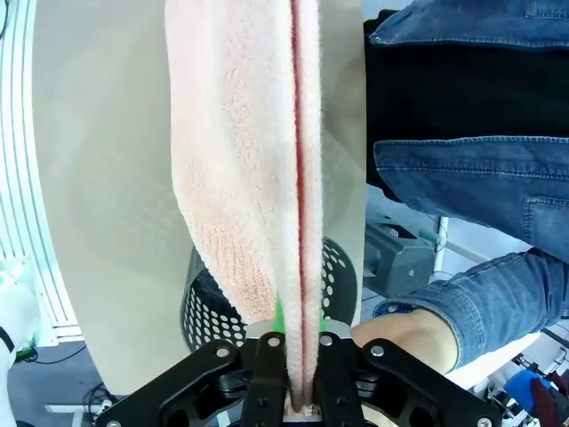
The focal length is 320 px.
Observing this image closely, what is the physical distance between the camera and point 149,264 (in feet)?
1.703

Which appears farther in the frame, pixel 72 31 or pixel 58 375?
pixel 58 375

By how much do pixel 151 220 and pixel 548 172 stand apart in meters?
0.573

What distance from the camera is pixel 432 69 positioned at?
39.7cm

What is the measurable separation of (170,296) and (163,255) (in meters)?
0.081

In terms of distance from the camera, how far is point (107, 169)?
454 mm

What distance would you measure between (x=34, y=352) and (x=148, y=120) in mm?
674

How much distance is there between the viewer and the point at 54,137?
0.408 metres

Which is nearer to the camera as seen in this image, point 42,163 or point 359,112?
point 42,163

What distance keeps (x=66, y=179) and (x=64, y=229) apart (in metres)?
0.085

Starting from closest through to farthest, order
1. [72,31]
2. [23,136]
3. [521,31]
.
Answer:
[521,31]
[72,31]
[23,136]

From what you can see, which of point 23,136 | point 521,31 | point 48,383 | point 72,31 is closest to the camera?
point 521,31

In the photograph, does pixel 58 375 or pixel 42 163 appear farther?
pixel 58 375

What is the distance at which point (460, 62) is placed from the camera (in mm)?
350

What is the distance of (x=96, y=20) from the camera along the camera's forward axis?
377mm

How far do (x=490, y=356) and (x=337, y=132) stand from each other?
3.887 feet

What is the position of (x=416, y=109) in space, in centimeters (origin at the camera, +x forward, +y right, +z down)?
(44.5, 20.1, -16.8)

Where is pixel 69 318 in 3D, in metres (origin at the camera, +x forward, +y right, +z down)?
(0.622, -0.518, 0.239)

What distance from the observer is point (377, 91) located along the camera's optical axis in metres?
0.538

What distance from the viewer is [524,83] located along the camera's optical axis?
27.9cm

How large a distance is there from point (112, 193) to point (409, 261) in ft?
4.121

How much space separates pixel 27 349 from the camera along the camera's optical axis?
1.843 feet

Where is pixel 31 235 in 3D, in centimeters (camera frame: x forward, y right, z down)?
(54.8, -55.9, 3.5)
